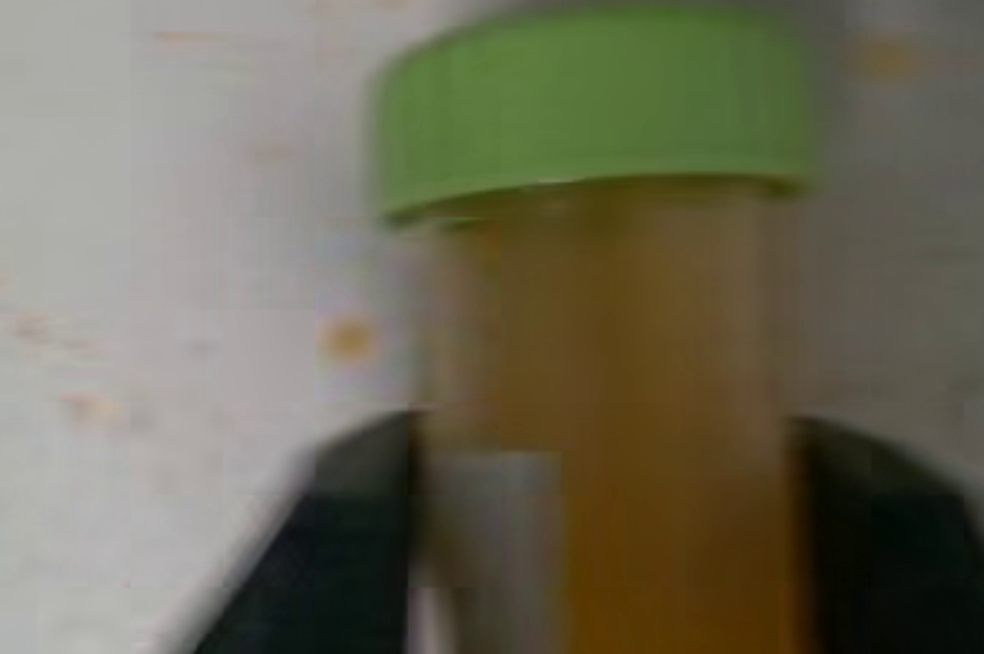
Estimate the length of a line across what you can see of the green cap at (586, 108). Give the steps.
Physical size ≈ 3.4 cm
Endpoints: (371, 125), (806, 91)
Size in pixels = √((806 - 371)² + (125 - 91)²) = 436 px
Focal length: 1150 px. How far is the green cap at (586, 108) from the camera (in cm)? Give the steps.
Distance from the camera = focal length × physical size / size in pixels = 1150 × 3.4 / 436 = 9.0 cm
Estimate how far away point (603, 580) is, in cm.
8.2
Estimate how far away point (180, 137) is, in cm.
12.3
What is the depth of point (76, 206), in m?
0.125
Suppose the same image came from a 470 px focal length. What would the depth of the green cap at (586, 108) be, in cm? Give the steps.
Distance from the camera = focal length × physical size / size in pixels = 470 × 3.4 / 436 = 3.7 cm
